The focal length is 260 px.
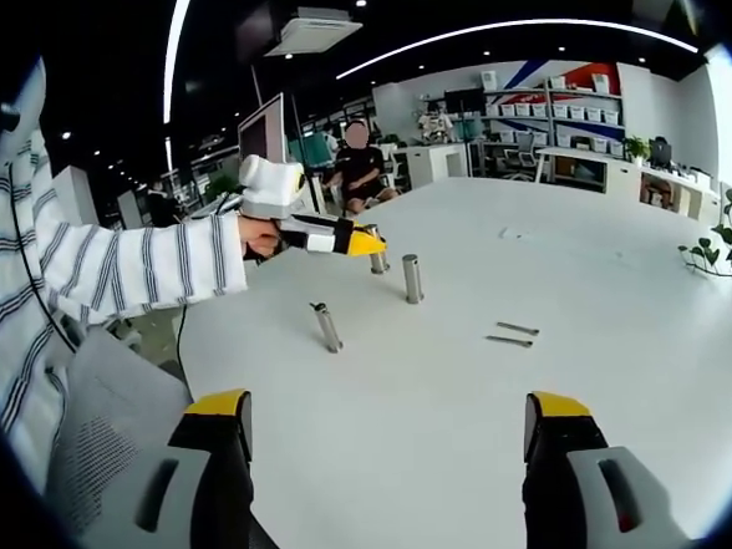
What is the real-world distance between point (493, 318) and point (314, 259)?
38.3cm

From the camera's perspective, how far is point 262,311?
41.1 centimetres

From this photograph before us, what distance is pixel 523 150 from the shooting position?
398.8cm

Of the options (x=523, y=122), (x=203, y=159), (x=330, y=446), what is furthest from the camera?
(x=203, y=159)

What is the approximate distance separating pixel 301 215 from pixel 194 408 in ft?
0.946

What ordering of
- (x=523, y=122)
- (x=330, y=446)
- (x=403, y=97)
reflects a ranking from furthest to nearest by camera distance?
(x=403, y=97) > (x=523, y=122) > (x=330, y=446)

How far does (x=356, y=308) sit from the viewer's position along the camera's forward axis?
37.0cm

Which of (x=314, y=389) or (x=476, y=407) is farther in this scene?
(x=314, y=389)

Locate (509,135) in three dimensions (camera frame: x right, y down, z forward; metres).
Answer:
(2.772, -2.750, 4.092)

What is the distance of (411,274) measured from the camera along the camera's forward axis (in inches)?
13.04

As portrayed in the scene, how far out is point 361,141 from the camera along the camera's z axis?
2316 millimetres

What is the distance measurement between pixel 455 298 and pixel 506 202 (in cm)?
49.2

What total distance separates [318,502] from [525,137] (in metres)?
5.565

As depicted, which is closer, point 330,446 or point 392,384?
point 330,446

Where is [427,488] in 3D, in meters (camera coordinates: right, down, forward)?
(0.044, 0.157, 0.143)

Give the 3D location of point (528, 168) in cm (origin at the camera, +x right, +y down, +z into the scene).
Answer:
(280.0, -186.5, 371.0)

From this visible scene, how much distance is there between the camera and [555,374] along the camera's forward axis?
19.5 centimetres

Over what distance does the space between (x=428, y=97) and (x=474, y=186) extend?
5.322m

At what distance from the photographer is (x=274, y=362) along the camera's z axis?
30.0 cm

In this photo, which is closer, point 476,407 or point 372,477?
point 372,477

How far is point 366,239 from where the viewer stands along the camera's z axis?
313mm

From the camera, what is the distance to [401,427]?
19.7cm
